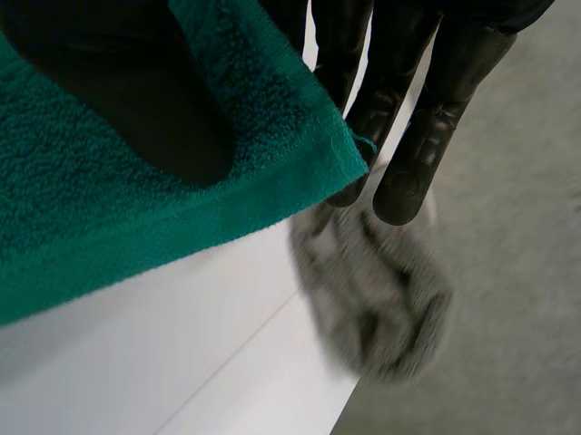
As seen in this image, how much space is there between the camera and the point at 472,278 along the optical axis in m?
0.669

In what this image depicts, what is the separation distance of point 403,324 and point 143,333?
18.4 cm

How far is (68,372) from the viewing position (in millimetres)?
151

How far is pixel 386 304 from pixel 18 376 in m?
0.224

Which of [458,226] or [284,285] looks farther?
[458,226]

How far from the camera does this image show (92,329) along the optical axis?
6.32 inches

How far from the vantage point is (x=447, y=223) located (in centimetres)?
65.6

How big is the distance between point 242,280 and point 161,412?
0.287 feet

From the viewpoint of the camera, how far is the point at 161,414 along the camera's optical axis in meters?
0.182

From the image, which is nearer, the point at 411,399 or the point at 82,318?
the point at 82,318

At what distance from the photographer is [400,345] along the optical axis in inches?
10.57

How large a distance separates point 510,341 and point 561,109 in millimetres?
426

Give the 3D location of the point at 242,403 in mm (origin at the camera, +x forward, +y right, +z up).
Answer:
(225, -28, -120)

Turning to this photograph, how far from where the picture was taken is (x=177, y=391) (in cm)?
19.1

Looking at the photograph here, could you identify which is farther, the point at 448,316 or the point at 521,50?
the point at 521,50

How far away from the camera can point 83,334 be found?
6.20 inches

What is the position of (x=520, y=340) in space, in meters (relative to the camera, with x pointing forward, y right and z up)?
(0.661, 0.435, -0.235)

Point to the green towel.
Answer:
[273, 153]
